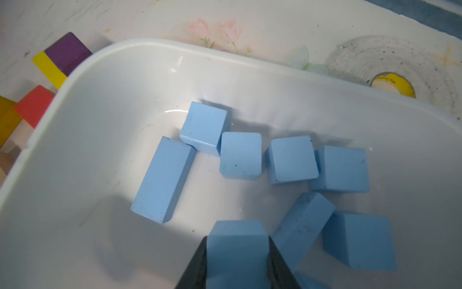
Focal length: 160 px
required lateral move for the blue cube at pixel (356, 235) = right
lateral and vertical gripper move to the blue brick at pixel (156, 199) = 6cm left and 0cm up
